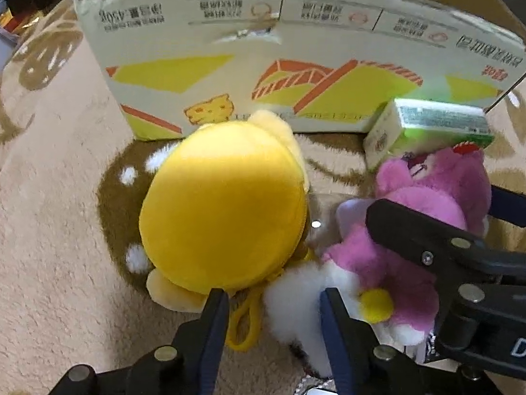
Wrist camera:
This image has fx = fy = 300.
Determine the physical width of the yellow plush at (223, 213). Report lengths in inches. 3.3 inches.
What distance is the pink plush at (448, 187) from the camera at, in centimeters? 13.2 centimeters.
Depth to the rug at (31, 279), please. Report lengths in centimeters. 14.1 centimeters.
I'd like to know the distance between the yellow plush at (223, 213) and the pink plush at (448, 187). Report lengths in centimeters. 11.2 centimeters.
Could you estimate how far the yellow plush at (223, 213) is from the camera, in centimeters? 13.2 centimeters.
